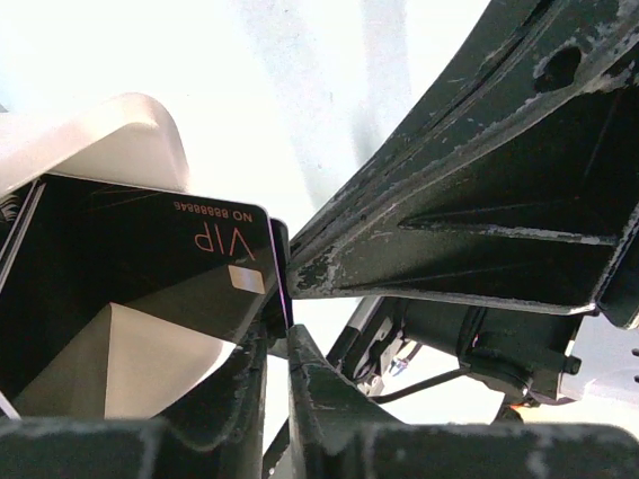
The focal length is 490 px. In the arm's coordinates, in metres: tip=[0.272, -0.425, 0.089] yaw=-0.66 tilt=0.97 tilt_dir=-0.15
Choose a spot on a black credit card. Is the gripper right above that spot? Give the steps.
Black credit card: pixel (159, 253)
Spot straight below the gripper: (275, 333)
Error right in the image ~ -0.015 m
Error up in the image ~ 0.024 m
Image right, in the arm's axes = (cos(yaw), sin(yaw)) = (cos(-0.66), sin(-0.66)) = (0.790, -0.613)
Image up, in the arm's axes = (-sin(yaw), cos(yaw)) = (0.613, 0.790)
Move = error right * image right + error up * image up = -0.015 * (0.790, -0.613) + 0.024 * (0.613, 0.790) = (0.003, 0.028) m
New position = tip + move = (0.272, -0.425) + (0.003, 0.028) = (0.275, -0.397) m
Length of the move = sqrt(0.003**2 + 0.028**2) = 0.028 m
Lined up (within 0.02 m)? 0.028 >= 0.02, so no
